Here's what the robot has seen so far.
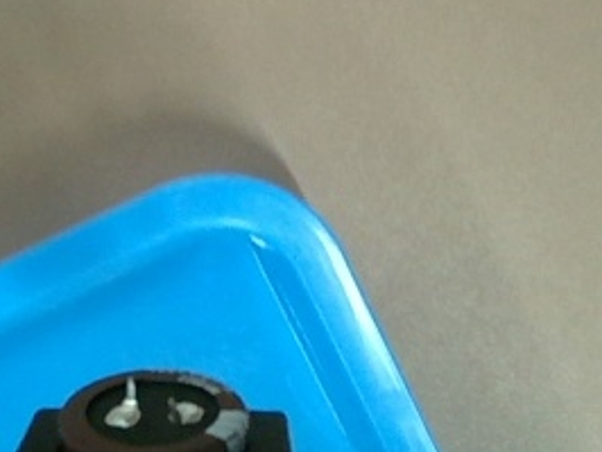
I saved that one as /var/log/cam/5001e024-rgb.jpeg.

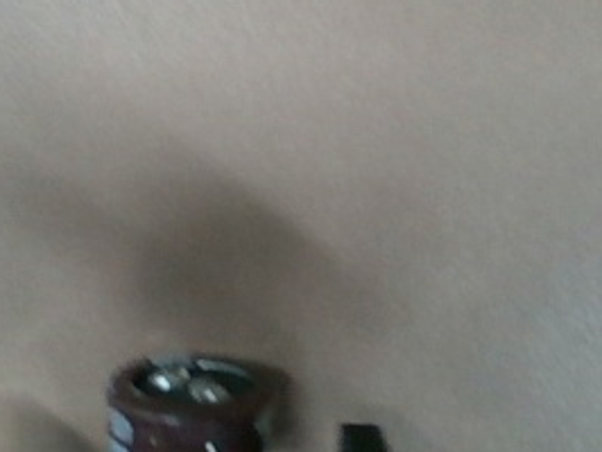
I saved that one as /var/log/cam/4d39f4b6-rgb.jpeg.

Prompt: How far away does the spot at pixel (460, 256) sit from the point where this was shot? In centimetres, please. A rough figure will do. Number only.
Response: 17

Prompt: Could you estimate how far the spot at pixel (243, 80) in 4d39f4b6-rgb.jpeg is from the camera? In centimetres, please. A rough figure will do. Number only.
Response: 16

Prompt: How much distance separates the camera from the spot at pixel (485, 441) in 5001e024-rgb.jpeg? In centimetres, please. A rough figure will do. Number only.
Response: 29

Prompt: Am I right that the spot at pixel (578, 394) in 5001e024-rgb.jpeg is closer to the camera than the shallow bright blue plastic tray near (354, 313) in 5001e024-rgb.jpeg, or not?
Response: no

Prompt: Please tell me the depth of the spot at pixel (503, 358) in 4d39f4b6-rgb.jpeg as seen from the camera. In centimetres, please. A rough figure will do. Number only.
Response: 17

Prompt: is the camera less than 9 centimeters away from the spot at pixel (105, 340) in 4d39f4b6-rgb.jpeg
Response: no

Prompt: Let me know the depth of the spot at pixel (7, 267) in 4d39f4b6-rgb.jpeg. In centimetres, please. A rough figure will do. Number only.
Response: 16

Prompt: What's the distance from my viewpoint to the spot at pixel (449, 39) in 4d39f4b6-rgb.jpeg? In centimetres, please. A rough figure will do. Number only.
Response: 16

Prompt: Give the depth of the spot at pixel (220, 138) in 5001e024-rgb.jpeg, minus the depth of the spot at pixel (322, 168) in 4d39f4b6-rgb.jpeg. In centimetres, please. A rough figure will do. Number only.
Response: 9

